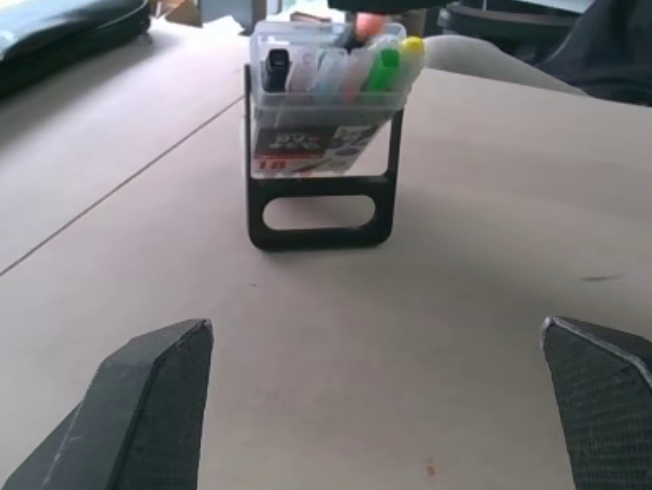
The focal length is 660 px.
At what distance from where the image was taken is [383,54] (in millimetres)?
273

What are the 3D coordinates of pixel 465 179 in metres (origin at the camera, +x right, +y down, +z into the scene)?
(0.086, -0.039, 0.413)

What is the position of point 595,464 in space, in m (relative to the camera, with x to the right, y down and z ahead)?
(0.035, 0.028, 0.083)

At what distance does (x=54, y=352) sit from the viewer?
0.851 ft

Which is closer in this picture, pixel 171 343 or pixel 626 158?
pixel 171 343

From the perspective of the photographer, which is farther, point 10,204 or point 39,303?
point 10,204

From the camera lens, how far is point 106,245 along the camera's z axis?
32.7 centimetres

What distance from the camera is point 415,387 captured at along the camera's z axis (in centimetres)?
25.8

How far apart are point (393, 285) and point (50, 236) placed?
0.569ft

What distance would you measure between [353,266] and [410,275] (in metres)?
0.028

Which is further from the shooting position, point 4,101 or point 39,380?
point 4,101

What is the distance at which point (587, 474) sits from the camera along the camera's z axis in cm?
8.5

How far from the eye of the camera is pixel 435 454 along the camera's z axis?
0.229m

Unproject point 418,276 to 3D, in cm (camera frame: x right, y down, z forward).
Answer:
(4.5, 1.6, 32.4)

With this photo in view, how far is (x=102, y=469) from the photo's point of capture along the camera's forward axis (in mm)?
61

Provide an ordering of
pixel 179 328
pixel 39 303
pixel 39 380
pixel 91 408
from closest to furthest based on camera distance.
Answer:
pixel 91 408 → pixel 179 328 → pixel 39 380 → pixel 39 303

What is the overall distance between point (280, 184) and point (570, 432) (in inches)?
9.49

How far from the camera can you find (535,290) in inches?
12.64

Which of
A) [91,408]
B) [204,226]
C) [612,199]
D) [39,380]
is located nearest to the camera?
[91,408]

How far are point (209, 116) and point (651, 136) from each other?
0.325 m

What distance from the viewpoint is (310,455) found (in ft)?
0.735

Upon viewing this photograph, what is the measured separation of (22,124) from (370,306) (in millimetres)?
279

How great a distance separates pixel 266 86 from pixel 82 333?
128mm
